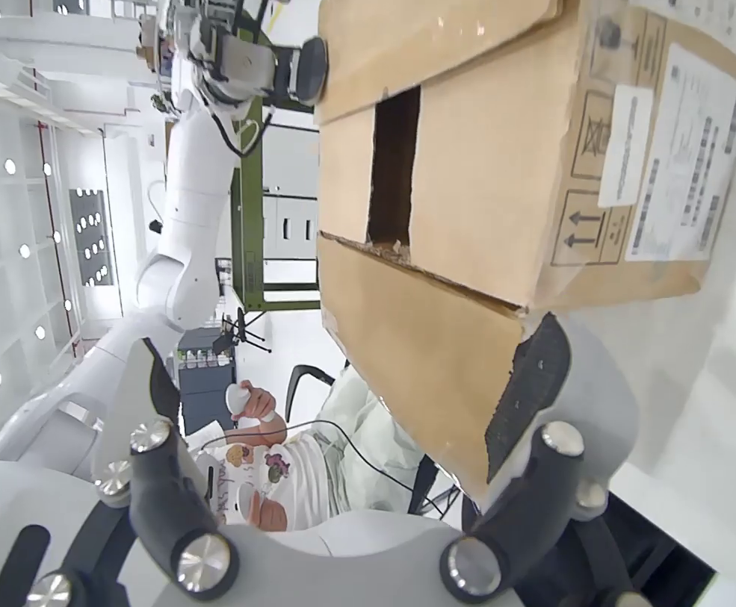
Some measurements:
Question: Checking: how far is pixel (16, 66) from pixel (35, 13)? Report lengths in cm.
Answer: 78.6 centimeters

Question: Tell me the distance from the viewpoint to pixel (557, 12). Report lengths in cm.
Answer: 13.5 centimeters

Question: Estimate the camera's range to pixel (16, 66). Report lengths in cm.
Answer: 449.1 centimeters

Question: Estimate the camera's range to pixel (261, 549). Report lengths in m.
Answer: 0.058 meters

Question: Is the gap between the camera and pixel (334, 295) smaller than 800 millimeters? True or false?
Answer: True

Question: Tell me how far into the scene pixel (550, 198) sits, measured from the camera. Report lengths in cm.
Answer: 15.6 centimeters

